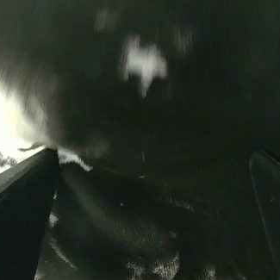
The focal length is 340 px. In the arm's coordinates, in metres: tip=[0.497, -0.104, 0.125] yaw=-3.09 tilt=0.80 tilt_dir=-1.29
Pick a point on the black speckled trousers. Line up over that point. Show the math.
Black speckled trousers: at (224, 24)
Going straight down, the gripper lands at: (154, 157)
Error right in the picture ≈ 0.030 m
Error up in the picture ≈ 0.056 m
Picture right, in the arm's axes = (cos(yaw), sin(yaw)) = (cos(-3.09), sin(-3.09)) = (-0.999, -0.052)
Picture up, in the arm's axes = (-sin(yaw), cos(yaw)) = (0.052, -0.999)
Move = error right × picture right + error up × picture up = 0.030 × (-0.999, -0.052) + 0.056 × (0.052, -0.999) = (-0.027, -0.058) m
Goal = tip + move = (0.497, -0.104) + (-0.027, -0.058) = (0.470, -0.162) m
Length of the move = √((-0.027)² + (-0.058)²) = 0.064 m
Already lined up (within 0.02 m)? 0.064 ≥ 0.02, so no
